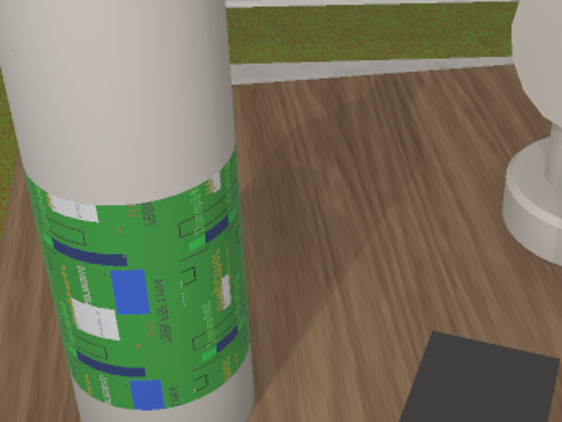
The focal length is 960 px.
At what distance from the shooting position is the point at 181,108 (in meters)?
0.36

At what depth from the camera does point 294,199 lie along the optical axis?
0.65 meters

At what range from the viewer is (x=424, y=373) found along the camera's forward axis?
0.42m

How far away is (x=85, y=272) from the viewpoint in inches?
15.93

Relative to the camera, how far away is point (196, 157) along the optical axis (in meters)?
0.38

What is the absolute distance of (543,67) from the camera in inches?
20.99
